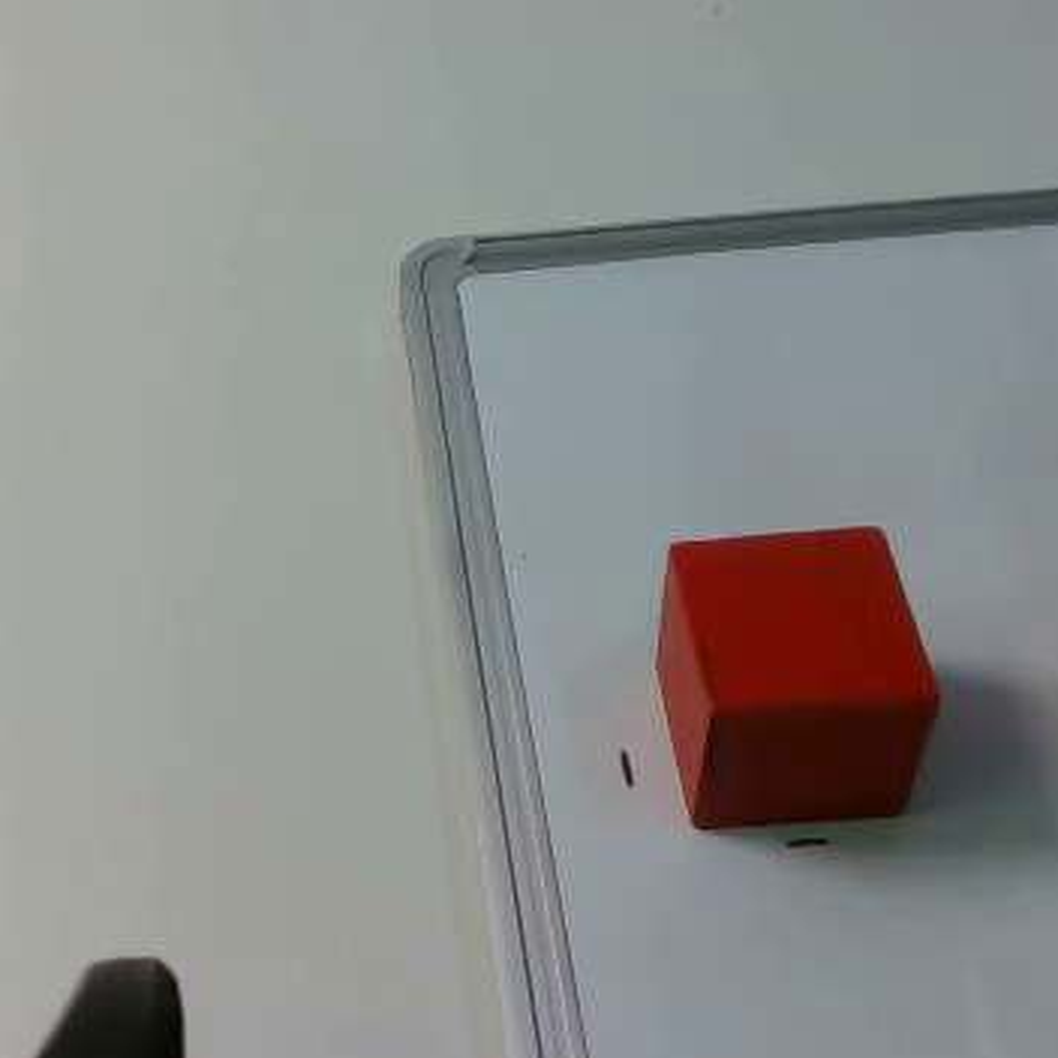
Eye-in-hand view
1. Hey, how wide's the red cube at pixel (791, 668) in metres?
0.064m.
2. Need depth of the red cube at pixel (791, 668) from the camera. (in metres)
0.410m.
